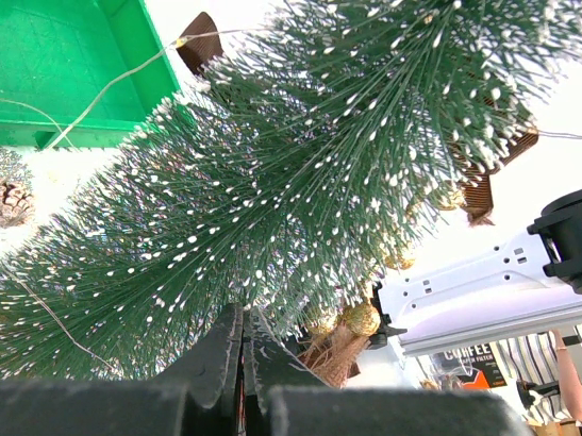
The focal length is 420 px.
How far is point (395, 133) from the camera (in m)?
0.144
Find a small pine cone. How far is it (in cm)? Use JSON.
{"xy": [6, 201], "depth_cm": 34.7}
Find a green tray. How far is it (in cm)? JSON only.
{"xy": [43, 53], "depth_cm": 44.1}
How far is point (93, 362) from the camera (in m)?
0.189
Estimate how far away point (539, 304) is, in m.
0.792
